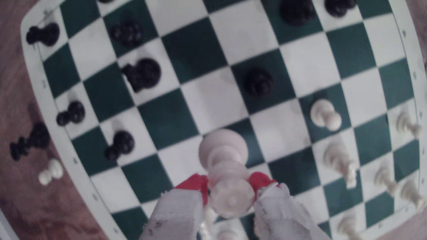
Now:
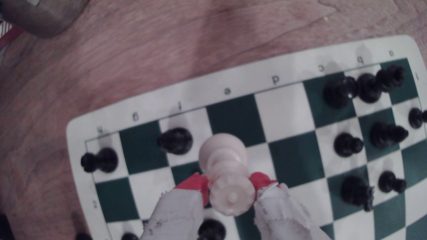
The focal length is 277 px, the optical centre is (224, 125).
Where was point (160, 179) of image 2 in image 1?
[96, 35]
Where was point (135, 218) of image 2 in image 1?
[78, 84]
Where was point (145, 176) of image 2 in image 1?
[84, 37]
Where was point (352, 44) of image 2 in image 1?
out of view
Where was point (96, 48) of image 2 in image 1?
out of view
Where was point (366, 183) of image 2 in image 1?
[312, 10]
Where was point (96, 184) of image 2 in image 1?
[45, 64]
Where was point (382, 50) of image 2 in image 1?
out of view
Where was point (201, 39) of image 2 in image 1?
out of view
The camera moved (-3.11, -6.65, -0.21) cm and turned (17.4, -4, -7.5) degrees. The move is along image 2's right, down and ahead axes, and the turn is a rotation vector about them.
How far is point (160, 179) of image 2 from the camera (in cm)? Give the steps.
Same point in image 1: (96, 35)
Lens distortion: too large to triangulate
Depth by eye ≈ 20.9 cm
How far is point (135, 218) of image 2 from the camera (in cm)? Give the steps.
Same point in image 1: (78, 84)
Lens distortion: too large to triangulate
Depth by eye ≈ 20.9 cm
